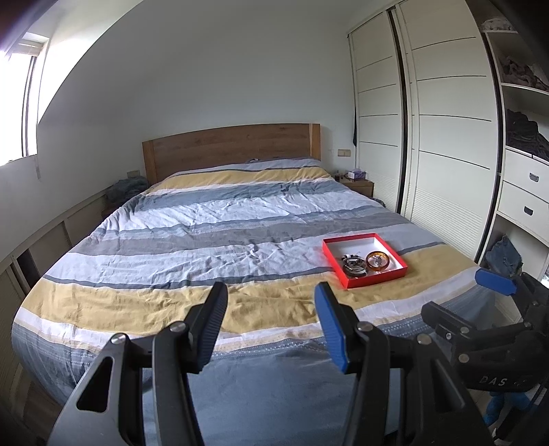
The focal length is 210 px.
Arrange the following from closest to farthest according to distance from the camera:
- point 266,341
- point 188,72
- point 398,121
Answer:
point 266,341 < point 398,121 < point 188,72

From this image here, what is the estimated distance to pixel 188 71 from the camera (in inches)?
62.30

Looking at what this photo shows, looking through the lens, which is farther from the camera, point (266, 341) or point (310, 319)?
point (310, 319)

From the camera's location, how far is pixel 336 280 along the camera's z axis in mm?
530

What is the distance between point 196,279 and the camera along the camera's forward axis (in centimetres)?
55.0

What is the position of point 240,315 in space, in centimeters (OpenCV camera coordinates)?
(-6.7, 18.3, 43.0)

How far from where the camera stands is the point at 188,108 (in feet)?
5.74

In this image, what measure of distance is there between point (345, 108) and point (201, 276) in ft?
7.62

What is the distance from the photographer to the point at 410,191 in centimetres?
149.4

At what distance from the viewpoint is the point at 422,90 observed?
103.0cm

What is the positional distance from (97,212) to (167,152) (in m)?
0.94

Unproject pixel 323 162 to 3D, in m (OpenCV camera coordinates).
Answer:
(0.586, -0.766, 2.224)

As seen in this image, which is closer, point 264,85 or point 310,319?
point 310,319

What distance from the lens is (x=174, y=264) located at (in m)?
0.62

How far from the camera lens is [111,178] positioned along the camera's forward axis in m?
1.74

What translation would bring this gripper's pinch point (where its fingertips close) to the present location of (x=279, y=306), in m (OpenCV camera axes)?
(0.018, 0.136, 0.322)

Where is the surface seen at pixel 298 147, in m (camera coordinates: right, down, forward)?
(0.283, -0.860, 2.052)

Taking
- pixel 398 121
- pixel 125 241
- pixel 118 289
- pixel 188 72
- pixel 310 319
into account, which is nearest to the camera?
pixel 310 319

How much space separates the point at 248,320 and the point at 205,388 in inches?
7.99

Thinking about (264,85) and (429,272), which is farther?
(264,85)

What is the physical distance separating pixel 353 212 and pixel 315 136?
1354 mm

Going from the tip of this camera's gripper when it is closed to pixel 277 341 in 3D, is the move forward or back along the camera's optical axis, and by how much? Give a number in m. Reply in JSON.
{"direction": "forward", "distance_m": 0.212}

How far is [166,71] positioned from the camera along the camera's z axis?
1.52 m

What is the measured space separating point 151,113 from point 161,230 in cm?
163.3

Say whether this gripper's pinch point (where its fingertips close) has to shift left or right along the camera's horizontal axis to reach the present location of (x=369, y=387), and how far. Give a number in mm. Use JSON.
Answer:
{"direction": "right", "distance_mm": 29}

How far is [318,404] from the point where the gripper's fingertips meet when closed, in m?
0.21

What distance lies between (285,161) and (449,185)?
1.42 m
